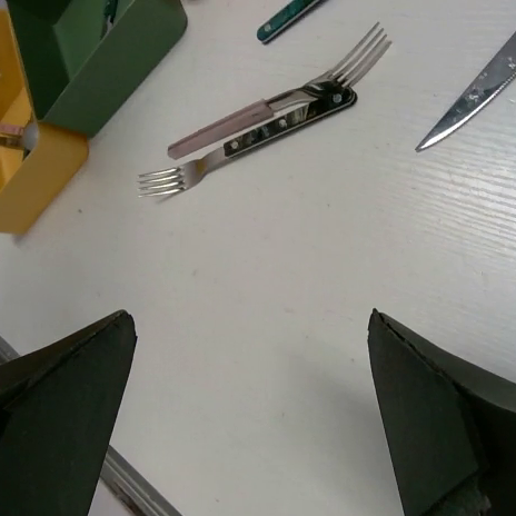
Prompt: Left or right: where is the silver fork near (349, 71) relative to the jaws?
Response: Right

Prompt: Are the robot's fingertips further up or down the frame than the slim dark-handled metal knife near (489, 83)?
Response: Down

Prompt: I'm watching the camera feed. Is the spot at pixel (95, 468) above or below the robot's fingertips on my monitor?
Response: Below

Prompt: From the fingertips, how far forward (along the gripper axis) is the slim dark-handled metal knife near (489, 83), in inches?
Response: Approximately 6.8 in

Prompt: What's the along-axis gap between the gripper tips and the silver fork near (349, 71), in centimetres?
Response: Approximately 23.1 cm

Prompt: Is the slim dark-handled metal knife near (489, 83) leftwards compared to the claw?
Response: No

